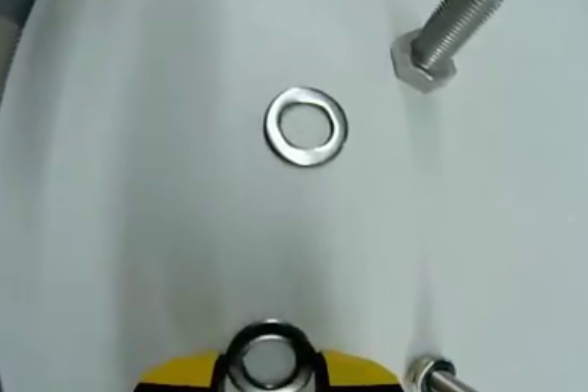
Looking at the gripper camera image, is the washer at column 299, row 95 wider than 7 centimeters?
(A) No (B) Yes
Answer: (A) No
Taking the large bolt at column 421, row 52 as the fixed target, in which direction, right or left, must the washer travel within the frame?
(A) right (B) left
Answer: (A) right
